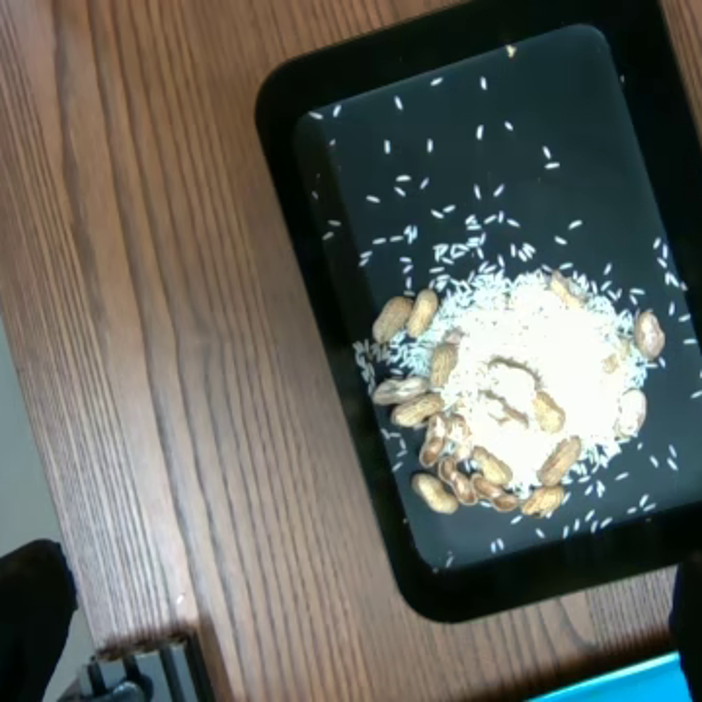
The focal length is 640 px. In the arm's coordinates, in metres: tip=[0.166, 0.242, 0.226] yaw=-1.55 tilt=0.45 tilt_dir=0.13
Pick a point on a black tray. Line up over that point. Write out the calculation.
Black tray: at (587, 90)
Where the gripper would land: (394, 414)
Gap right in the image ≈ 0.096 m
Gap up in the image ≈ 0.163 m
Image right, in the arm's axes = (cos(yaw), sin(yaw)) = (cos(-1.55), sin(-1.55)) = (0.021, -1.000)
Image up, in the arm's axes = (-sin(yaw), cos(yaw)) = (1.000, 0.021)
Move = gap right · image right + gap up · image up = 0.096 · (0.021, -1.000) + 0.163 · (1.000, 0.021) = (0.165, -0.093) m
Goal = tip + move = (0.166, 0.242) + (0.165, -0.093) = (0.331, 0.149) m
Length of the move = √(0.165² + (-0.093)²) = 0.189 m
Already lined up (within 0.02 m)? 0.189 ≥ 0.02, so no
